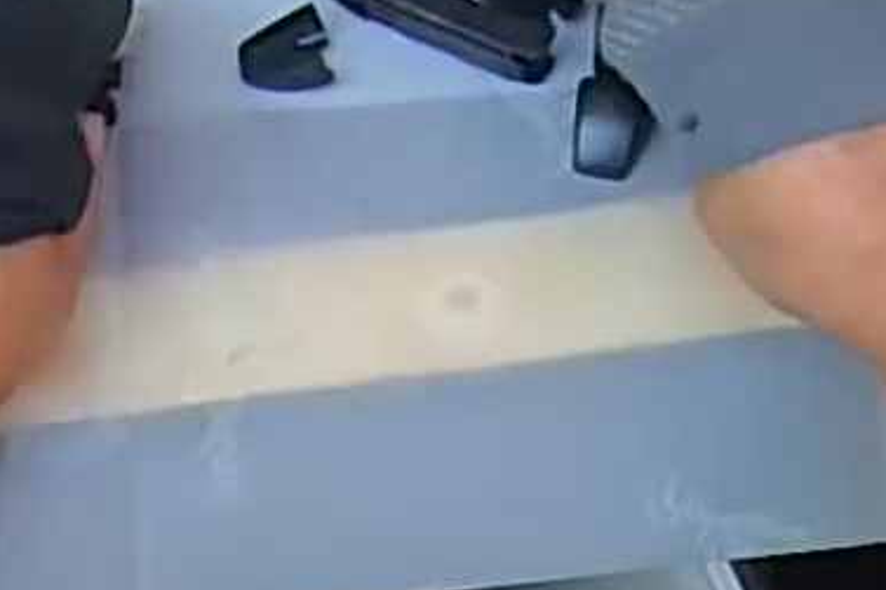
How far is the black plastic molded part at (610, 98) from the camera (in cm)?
39.7
